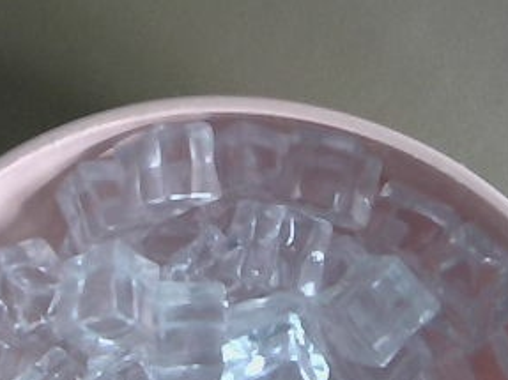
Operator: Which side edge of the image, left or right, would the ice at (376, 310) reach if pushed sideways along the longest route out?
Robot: left
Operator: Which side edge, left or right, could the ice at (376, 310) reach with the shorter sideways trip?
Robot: right
